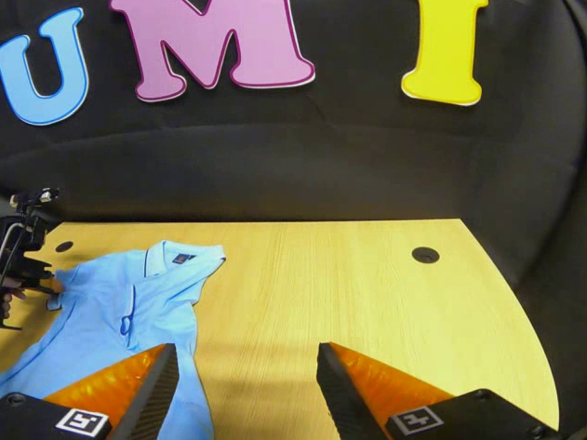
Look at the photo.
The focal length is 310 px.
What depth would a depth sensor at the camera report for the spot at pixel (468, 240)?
~54.1 centimeters

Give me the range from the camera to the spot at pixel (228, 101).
~47.8 centimeters

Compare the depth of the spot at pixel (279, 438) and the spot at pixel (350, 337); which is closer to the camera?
the spot at pixel (279, 438)

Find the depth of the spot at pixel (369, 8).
~35.6 centimeters

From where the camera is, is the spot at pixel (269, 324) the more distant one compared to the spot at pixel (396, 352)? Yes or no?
yes

